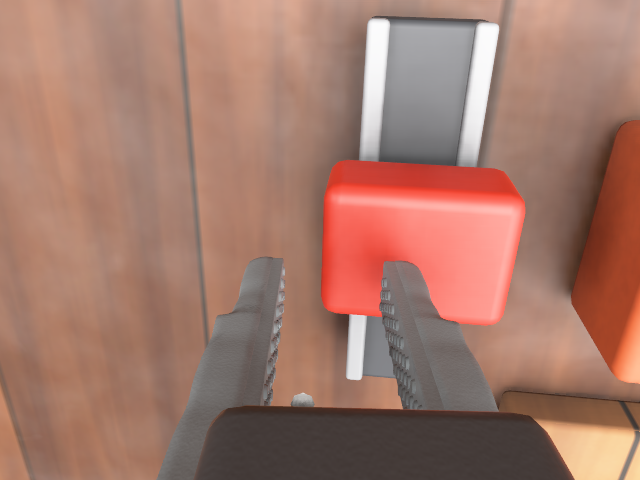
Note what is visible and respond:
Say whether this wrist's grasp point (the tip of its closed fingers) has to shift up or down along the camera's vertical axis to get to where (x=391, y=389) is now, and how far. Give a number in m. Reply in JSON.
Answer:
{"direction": "down", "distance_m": 0.068}

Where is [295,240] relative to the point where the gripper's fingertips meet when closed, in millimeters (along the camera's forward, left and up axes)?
(87, 16, 13)

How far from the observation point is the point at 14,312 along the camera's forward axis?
294 millimetres

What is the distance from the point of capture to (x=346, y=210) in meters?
0.169

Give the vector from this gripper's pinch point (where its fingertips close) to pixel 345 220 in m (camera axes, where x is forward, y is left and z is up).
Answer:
(0.003, -0.004, 0.020)

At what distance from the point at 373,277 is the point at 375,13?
10.6cm

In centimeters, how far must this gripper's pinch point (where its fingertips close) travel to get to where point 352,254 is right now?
1.4

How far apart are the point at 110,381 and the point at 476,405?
26.4 cm

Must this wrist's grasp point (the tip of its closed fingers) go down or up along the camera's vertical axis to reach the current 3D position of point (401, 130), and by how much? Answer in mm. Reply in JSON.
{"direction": "up", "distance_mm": 55}

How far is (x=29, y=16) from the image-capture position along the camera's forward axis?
0.729ft

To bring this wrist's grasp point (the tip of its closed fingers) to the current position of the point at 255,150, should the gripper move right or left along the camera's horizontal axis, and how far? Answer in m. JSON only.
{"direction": "left", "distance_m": 0.033}

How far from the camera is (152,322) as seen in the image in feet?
0.941

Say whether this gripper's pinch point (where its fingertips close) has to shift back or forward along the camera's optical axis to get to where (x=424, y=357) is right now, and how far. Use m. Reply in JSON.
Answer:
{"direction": "back", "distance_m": 0.053}

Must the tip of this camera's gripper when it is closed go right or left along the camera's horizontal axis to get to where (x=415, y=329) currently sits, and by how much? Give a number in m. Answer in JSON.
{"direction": "right", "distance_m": 0.019}

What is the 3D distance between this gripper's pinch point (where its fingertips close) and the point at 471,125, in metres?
0.080

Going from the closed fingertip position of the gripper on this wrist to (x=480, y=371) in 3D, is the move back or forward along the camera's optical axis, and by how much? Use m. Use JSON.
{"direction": "back", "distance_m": 0.058}

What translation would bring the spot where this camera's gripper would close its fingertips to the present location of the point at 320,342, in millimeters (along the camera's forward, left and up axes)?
(113, 4, -41)

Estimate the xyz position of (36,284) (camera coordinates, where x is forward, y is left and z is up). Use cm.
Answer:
(28.4, 15.3, -2.4)

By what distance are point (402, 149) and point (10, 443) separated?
1.047 ft

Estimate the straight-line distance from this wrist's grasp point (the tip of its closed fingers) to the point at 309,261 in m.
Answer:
0.092
